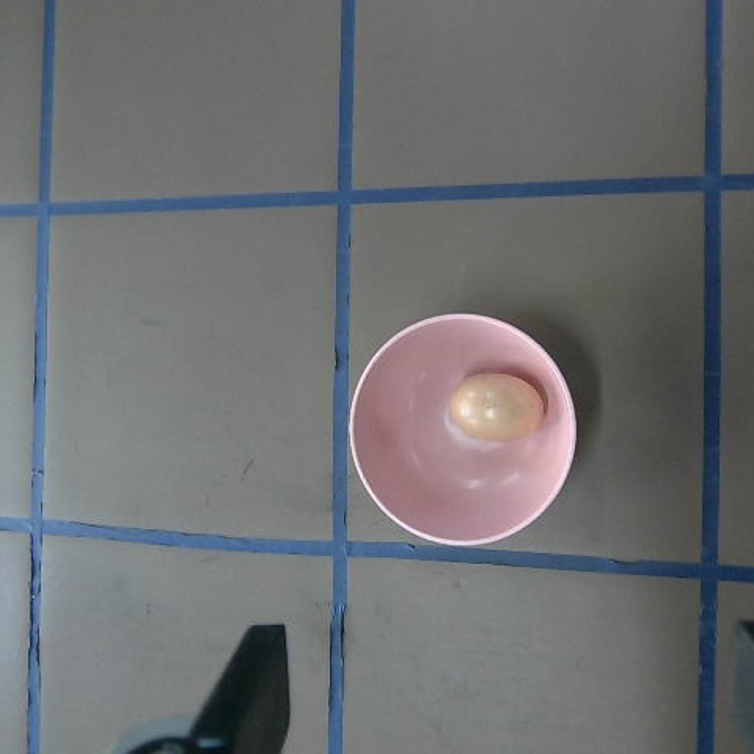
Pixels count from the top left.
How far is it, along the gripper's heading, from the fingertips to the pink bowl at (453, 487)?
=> 30.8 centimeters
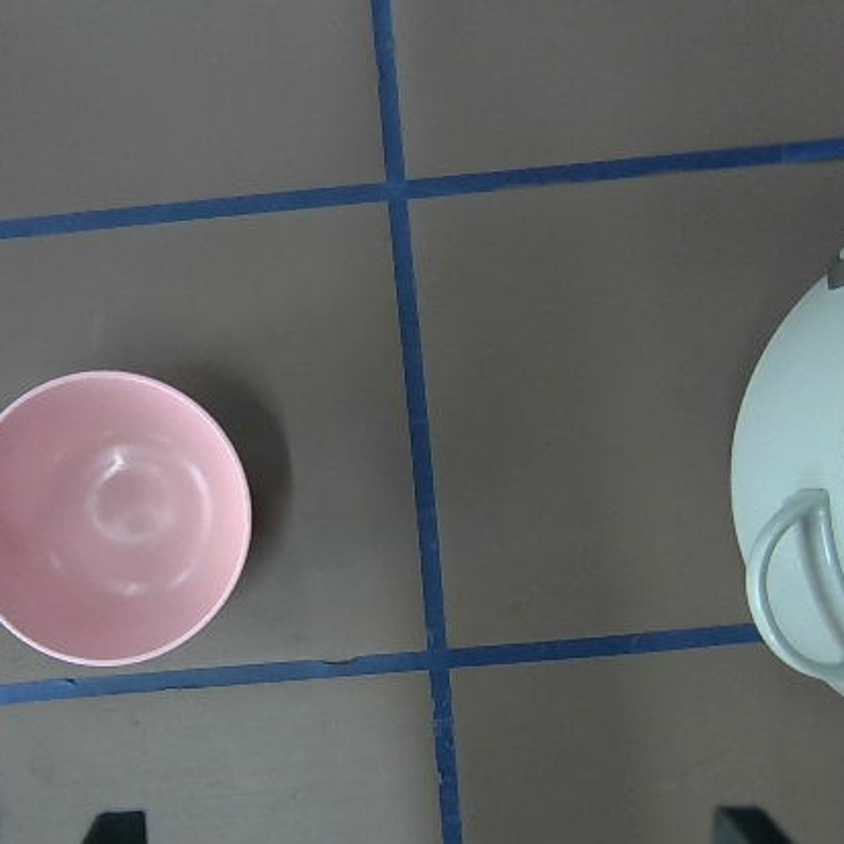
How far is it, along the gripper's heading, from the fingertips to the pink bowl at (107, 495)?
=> 32.4 centimeters
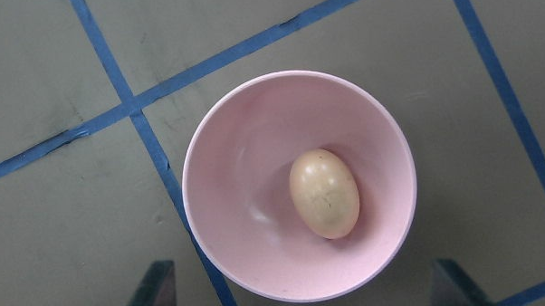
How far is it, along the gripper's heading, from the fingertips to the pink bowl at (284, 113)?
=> 13.1 centimeters
